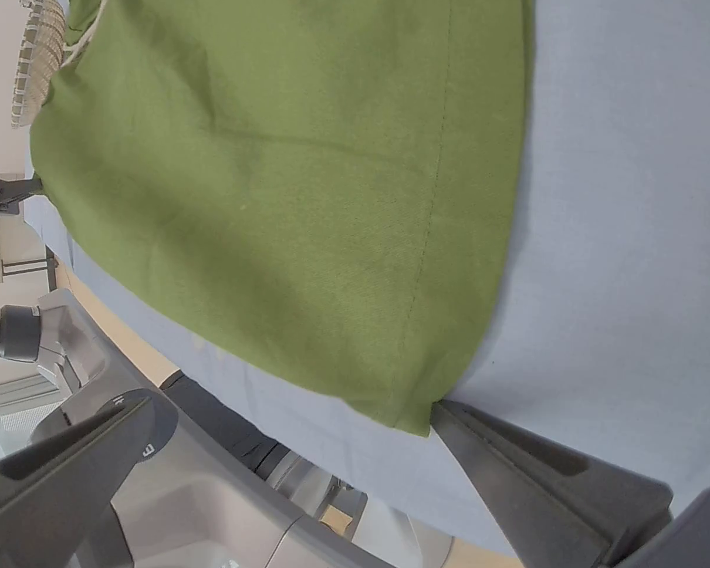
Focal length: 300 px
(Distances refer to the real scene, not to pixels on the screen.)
- distance the point at [74, 325] to the point at [132, 247]: 12 in
- closer to camera (the point at [74, 325] vs the point at [175, 147]): the point at [175, 147]
- nearer item, the point at [340, 249] vs the point at [114, 245]: the point at [340, 249]
- depth reading for the point at [483, 104]: 3 in
- the point at [132, 247] distance to camera: 5 in
- camera range to the point at [335, 199]: 4 in
- distance between the point at [175, 147] and the point at [114, 245]: 3 in
